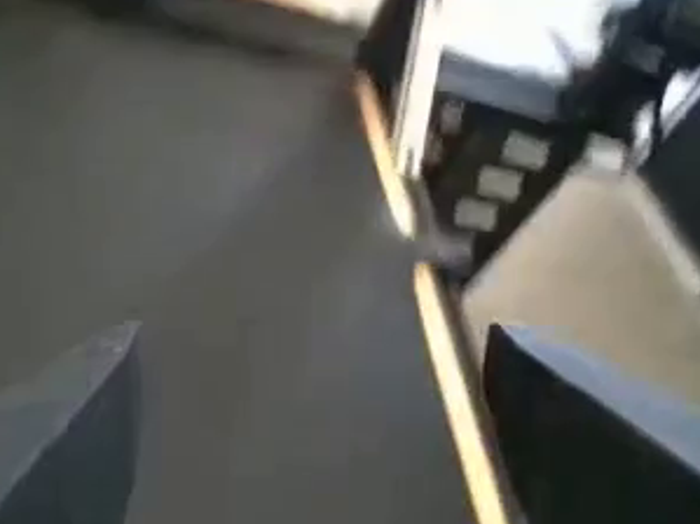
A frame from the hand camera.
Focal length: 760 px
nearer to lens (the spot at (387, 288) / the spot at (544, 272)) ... spot at (387, 288)
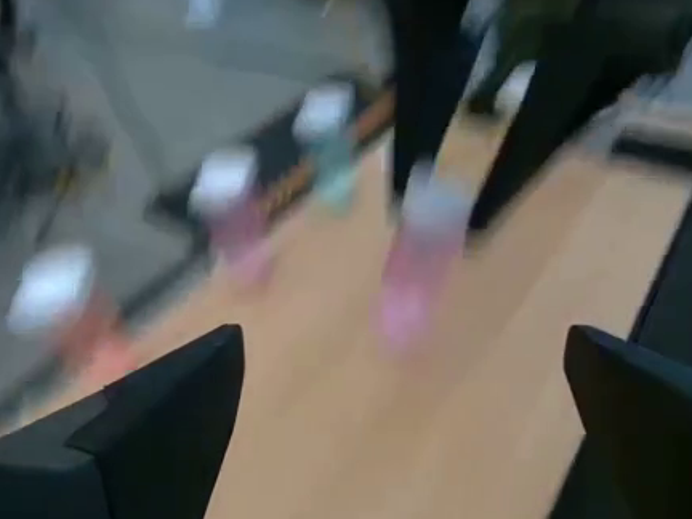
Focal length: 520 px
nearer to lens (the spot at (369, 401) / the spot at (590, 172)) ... spot at (369, 401)
